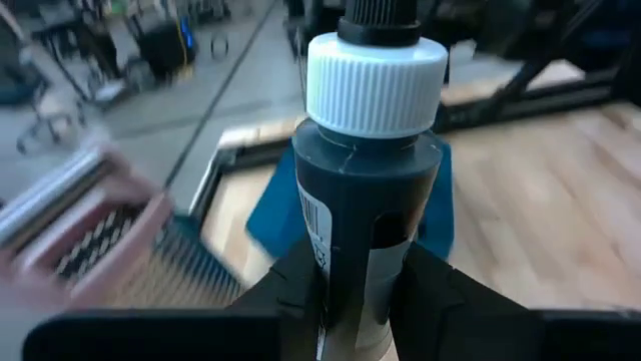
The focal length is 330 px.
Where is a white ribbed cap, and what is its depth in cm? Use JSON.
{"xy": [375, 85], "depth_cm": 5.5}
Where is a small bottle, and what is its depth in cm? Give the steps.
Pixel: (368, 153)
Edge pixels: (296, 175), (430, 183)
Span in pixels = sqrt((430 - 296)**2 + (183 - 175)**2) = 134 px
Physical span ~ 2.7 cm
Distance = focal length * physical span / span in pixels = 330 * 2.7 / 134 = 6.6 cm
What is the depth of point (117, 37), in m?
3.859
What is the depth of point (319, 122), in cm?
6.3
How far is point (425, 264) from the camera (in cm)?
7.8
